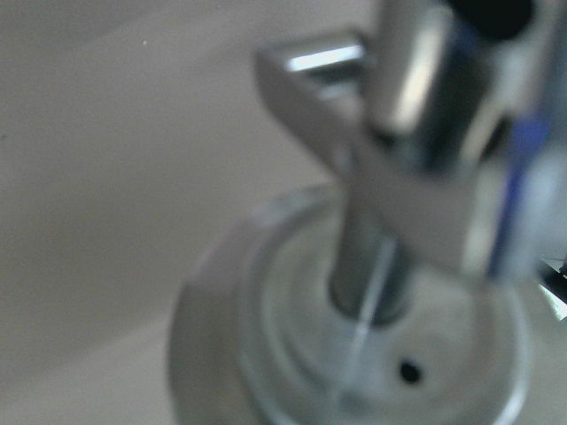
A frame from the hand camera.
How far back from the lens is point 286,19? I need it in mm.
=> Close to 278 mm.
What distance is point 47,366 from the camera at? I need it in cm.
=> Close to 37.6 cm.
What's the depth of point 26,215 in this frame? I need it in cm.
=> Maybe 27.2 cm.
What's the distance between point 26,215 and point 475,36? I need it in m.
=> Approximately 0.280 m.
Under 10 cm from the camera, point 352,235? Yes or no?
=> No
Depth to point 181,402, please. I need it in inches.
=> Approximately 8.1 in.
